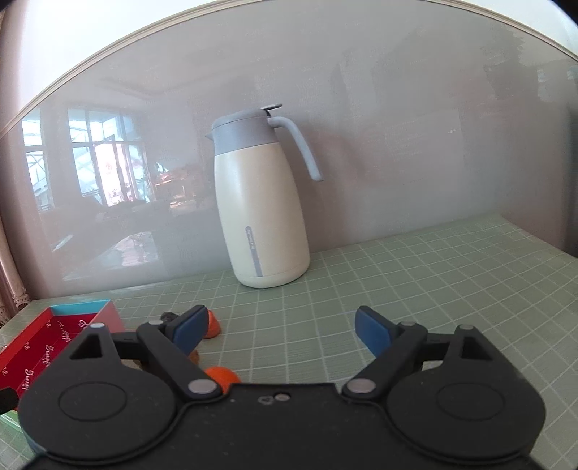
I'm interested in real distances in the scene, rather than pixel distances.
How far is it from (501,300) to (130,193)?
2.132ft

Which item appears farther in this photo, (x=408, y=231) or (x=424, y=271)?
(x=408, y=231)

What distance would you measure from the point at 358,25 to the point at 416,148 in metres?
0.28

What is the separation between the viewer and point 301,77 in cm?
41.9

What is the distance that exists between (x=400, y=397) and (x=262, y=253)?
0.33m

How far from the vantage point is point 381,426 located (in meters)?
0.04

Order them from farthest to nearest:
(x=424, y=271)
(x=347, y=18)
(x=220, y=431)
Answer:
(x=347, y=18), (x=424, y=271), (x=220, y=431)

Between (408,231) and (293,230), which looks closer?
(293,230)

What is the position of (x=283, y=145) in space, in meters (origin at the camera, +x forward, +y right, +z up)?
(0.451, -0.001, 0.176)

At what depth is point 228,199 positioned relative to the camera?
37.3 cm

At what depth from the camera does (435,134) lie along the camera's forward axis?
446mm

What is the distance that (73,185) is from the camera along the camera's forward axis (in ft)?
1.56

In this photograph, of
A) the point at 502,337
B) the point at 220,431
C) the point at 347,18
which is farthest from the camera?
the point at 347,18

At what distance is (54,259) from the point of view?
0.53 metres

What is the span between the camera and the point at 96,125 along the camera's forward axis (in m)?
0.44

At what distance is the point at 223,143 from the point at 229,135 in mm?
16

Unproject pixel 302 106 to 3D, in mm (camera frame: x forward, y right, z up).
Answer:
(438, 34, 249)

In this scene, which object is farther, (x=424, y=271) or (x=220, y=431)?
(x=424, y=271)

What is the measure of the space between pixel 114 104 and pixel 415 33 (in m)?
0.64

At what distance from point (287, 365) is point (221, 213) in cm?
24.3

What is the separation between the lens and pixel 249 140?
347mm

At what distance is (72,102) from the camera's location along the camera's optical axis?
0.41 m

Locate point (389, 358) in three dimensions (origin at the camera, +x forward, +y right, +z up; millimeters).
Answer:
(68, 30, -32)
